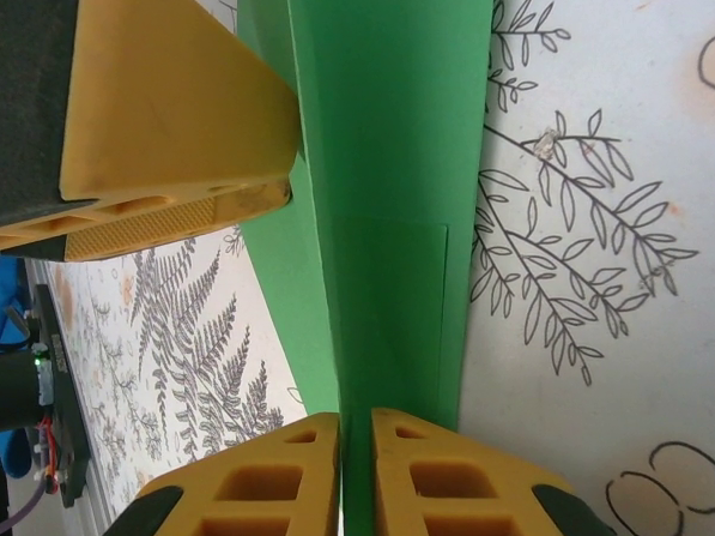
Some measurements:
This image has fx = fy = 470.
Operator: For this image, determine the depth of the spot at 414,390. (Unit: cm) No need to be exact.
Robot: roughly 9 centimetres
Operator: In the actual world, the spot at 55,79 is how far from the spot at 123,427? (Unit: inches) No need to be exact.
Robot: roughly 10 inches
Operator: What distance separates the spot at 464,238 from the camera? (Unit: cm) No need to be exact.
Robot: roughly 8 centimetres
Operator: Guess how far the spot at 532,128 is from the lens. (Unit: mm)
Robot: roughly 75 millimetres
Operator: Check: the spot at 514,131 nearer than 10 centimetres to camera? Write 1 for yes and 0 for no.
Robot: 1
